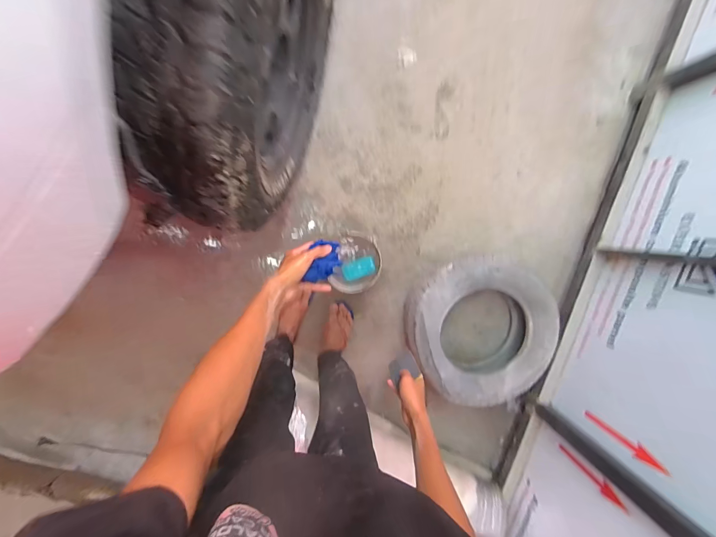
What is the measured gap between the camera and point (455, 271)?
1.194 m

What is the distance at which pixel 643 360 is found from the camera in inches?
44.50

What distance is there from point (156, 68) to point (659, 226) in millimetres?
1411

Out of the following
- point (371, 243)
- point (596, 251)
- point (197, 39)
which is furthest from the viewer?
point (596, 251)

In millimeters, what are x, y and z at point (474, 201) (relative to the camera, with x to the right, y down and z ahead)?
(464, -265, 1325)

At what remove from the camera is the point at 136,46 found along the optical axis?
17.86 inches

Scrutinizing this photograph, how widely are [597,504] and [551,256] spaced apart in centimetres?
86.1

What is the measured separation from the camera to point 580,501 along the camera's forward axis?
3.764ft

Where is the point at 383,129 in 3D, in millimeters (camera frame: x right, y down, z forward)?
(98, -522, 1258)

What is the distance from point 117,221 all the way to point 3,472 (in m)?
1.686

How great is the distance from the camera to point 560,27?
1.257m

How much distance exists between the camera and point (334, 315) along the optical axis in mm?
1339

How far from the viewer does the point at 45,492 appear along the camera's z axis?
4.309 feet

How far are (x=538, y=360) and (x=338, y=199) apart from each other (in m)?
0.985

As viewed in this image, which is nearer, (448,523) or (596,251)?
(448,523)

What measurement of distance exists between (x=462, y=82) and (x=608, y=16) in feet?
1.882

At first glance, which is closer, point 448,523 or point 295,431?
point 448,523

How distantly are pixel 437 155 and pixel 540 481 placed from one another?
1.308 meters

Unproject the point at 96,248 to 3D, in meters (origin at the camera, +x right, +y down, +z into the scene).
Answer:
(-0.293, -0.022, 0.373)

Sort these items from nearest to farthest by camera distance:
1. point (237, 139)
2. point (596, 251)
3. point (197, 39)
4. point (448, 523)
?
point (448, 523) → point (197, 39) → point (237, 139) → point (596, 251)

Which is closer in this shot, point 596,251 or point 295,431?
point 295,431

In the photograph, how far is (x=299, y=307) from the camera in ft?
4.187

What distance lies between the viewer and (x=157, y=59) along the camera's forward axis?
0.467 meters
